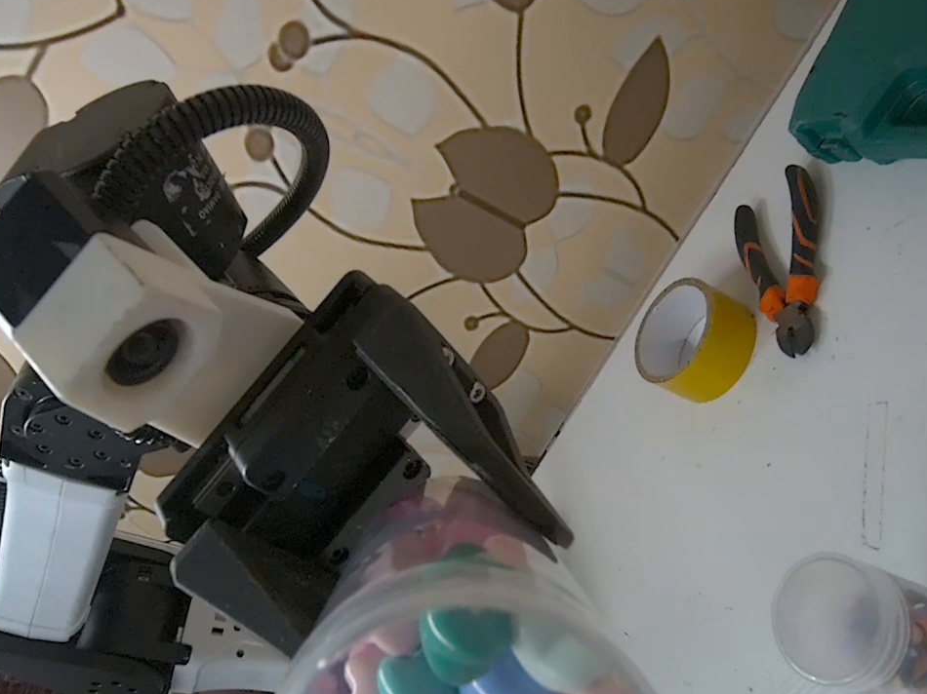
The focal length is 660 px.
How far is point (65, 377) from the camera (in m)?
0.13
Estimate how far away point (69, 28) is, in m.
0.56
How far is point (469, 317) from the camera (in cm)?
75.1
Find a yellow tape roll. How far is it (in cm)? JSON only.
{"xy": [695, 339], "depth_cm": 57.6}
